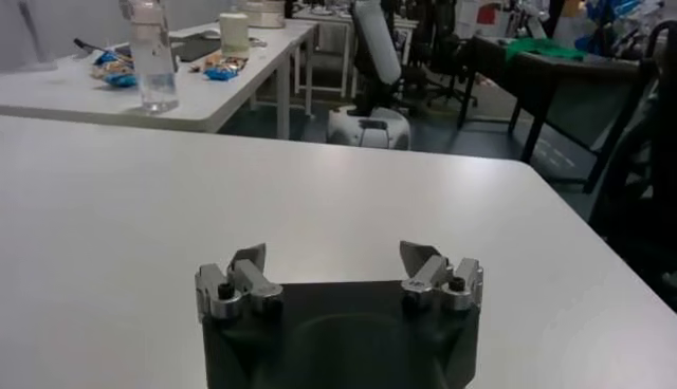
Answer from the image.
Pick the nearer of pixel x=262, y=40 and the bare tabletop at x=159, y=191. bare tabletop at x=159, y=191
How long would a straight line from the bare tabletop at x=159, y=191 to pixel x=500, y=58 be? Answer in mm. 2418
How far back from the lens is pixel x=500, y=58? Answer in mm. 2287
How far apart are pixel x=262, y=40 and pixel x=350, y=111 in real space, point to point? Answer in mm. 937
